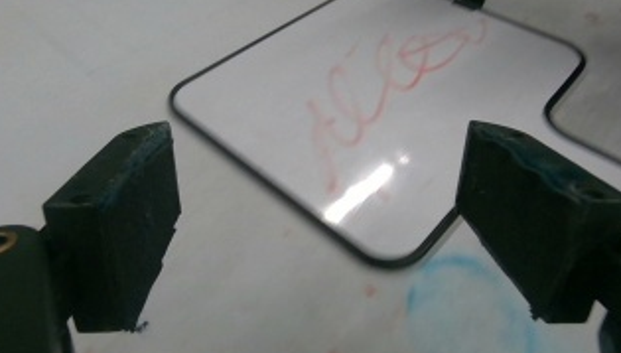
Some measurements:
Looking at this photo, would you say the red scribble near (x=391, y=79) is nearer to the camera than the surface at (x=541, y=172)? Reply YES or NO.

NO

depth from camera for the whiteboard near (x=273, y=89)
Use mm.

238mm

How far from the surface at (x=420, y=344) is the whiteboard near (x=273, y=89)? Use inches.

5.9in

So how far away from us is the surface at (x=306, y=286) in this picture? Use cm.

16.6cm

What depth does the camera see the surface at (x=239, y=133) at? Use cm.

21.5cm

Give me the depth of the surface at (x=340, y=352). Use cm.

15.1cm

